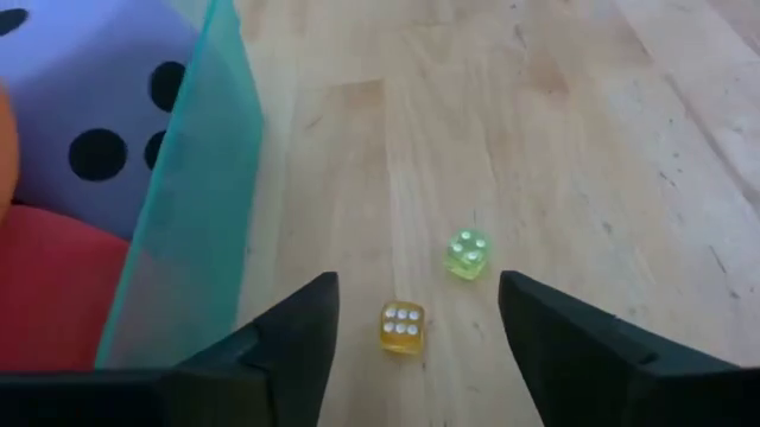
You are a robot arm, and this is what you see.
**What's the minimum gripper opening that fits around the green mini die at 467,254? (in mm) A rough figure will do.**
From the image, the width of the green mini die at 467,254 is estimated at 15 millimetres.

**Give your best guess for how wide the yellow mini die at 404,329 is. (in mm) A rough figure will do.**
The physical width of the yellow mini die at 404,329 comes out to 13 millimetres.

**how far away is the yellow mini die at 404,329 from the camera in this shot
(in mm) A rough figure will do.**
The yellow mini die at 404,329 appears at a camera distance of 121 millimetres.

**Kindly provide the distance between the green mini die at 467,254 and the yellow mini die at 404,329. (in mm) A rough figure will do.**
Going straight from the green mini die at 467,254 to the yellow mini die at 404,329 covers 35 millimetres.

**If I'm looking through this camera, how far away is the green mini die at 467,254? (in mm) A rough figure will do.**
The estimated depth of the green mini die at 467,254 from the camera is 134 millimetres.

